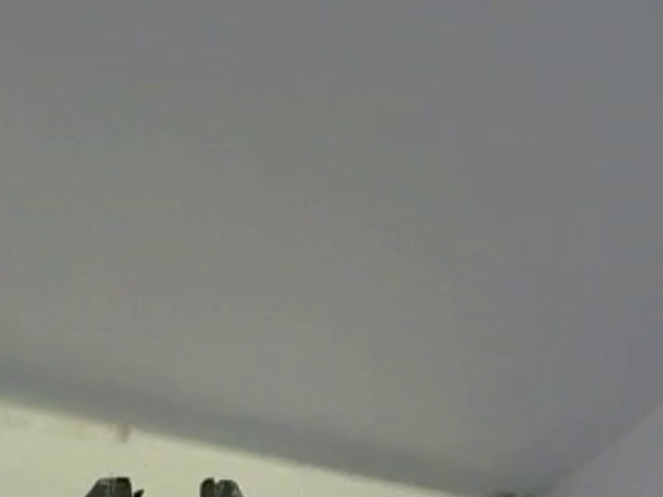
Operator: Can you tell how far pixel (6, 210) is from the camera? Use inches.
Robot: 22.2 in
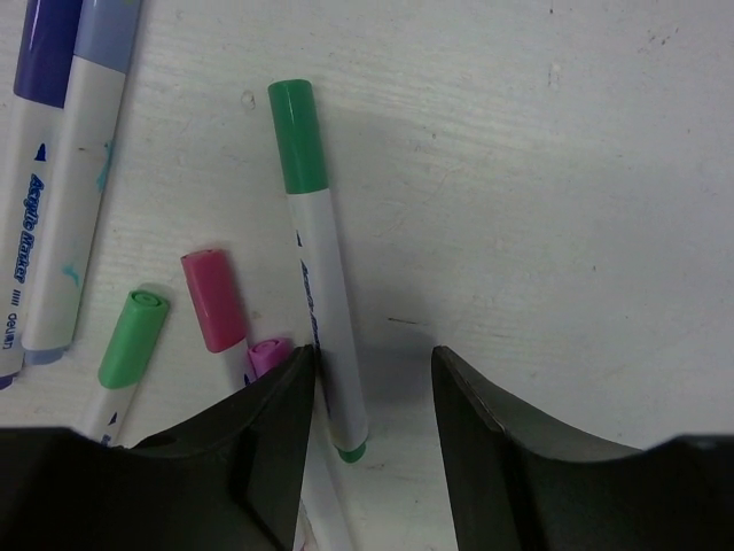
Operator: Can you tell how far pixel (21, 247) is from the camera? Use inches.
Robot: 5.2 in
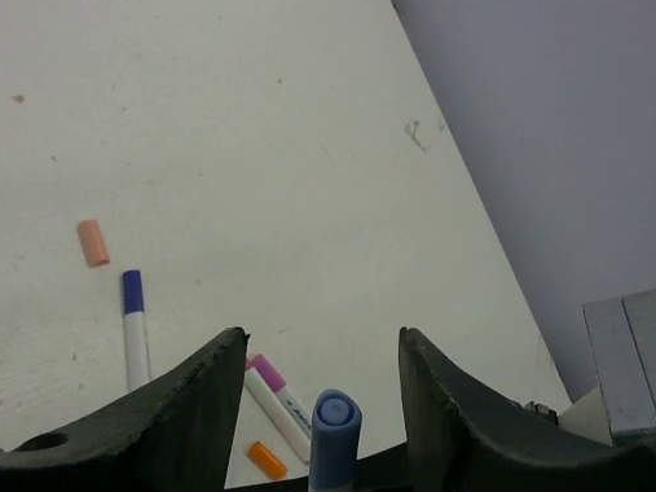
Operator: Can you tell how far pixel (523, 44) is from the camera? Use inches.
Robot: 26.7 in
